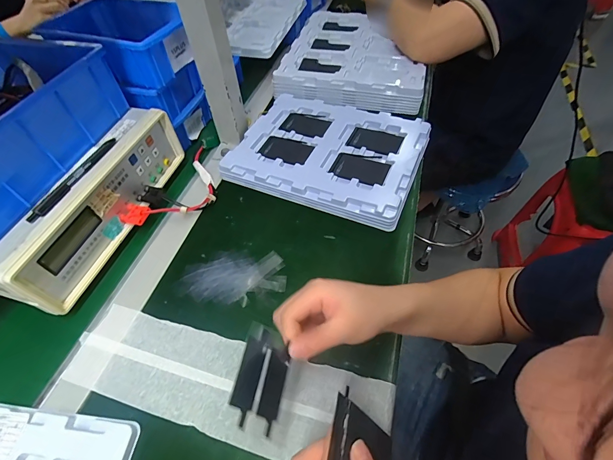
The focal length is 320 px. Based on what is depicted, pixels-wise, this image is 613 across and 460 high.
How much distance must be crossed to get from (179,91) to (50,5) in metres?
0.548

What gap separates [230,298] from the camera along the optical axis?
1.289 feet

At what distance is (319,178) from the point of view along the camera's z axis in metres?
0.467

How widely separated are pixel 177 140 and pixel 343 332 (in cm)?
39.9

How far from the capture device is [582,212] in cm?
78.2

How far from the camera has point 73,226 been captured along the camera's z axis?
375 millimetres

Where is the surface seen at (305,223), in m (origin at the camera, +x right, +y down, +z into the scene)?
(-0.001, -0.009, 0.458)

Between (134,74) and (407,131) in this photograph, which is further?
(407,131)

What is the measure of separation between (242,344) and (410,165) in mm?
330

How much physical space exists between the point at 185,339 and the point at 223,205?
0.196 metres

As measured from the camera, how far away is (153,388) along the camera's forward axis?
0.337 metres

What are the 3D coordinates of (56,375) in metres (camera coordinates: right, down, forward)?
(-0.269, 0.157, 0.349)

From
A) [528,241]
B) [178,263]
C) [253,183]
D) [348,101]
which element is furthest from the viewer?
[528,241]

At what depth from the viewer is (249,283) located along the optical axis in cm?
40.3

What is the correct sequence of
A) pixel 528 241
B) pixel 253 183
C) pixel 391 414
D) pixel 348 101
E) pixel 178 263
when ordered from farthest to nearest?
pixel 528 241, pixel 348 101, pixel 253 183, pixel 178 263, pixel 391 414

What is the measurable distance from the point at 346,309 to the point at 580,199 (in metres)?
0.837

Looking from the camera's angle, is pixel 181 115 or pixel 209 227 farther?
pixel 181 115

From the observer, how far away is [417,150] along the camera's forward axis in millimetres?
490

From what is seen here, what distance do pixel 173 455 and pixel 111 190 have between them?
0.307m

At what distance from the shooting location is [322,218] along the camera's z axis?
0.463m

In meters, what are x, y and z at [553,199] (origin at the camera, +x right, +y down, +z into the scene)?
(0.682, -0.085, 0.895)

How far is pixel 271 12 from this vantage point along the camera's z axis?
27.54 inches
